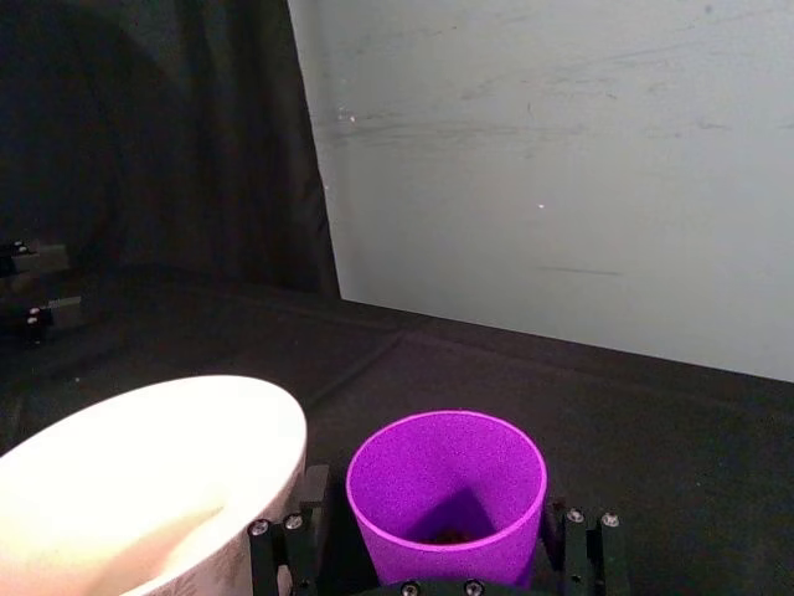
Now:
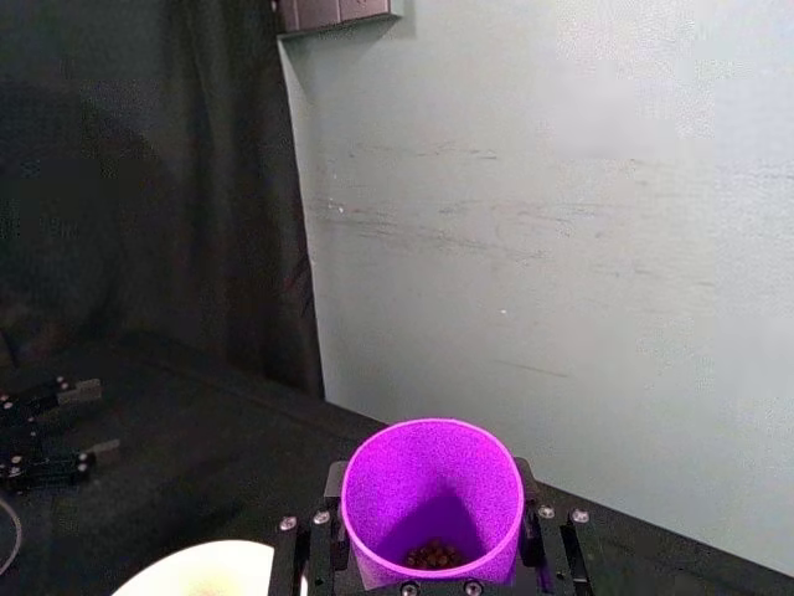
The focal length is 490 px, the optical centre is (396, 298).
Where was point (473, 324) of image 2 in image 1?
[507, 227]
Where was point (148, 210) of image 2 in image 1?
[143, 129]
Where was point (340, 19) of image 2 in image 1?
out of view
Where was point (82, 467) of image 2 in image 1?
[31, 320]
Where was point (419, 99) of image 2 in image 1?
out of view
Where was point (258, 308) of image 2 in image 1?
[270, 236]
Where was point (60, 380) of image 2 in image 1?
[18, 244]
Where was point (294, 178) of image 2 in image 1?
[298, 81]
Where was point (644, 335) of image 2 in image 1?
[714, 207]
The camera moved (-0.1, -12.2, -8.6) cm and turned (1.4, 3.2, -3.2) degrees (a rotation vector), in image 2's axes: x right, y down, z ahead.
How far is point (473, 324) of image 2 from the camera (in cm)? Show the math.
In image 1: (507, 227)
Lens distortion: small
Without the rotation = (507, 227) rotated by (-1.4, -3.2, 3.2) degrees = (482, 245)
Parallax in y = 245 - 324 = -79 px
Pixels from centre = 245 - 298 = -53 px
Depth = (focal length * move down - pixels from centre * move ahead) / parallax = (490 * (-12.2) - (-53) * (-8.6)) / (-79) = (-5978 - 455.8) / (-79) = -6433.8 / (-79) = 81.4 cm
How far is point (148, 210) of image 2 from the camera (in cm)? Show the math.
In image 1: (143, 129)
Lens distortion: small
Without the rotation = (143, 129) rotated by (-1.4, -3.2, 3.2) degrees = (120, 122)
Parallax in y = 122 - 210 = -88 px
Pixels from centre = 122 - 298 = -176 px
Depth = (focal length * move down - pixels from centre * move ahead) / parallax = (490 * (-12.2) - (-176) * (-8.6)) / (-88) = (-5978 - 1513.6) / (-88) = -7491.6 / (-88) = 85.1 cm
